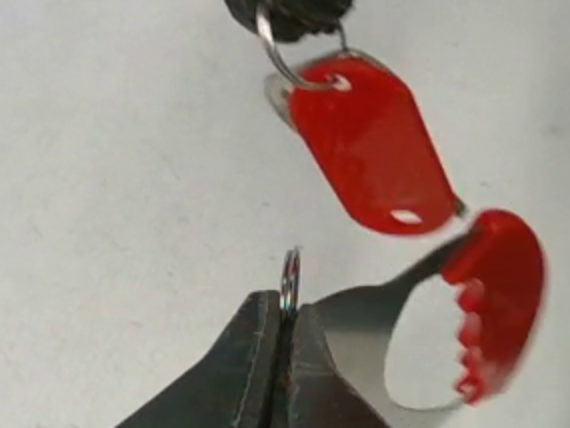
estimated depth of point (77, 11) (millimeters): 628
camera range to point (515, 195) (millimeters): 444
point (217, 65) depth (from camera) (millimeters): 557
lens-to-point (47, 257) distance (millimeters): 515
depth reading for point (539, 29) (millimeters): 495
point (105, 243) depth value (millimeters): 507
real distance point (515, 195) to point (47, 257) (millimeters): 296
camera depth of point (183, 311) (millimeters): 466
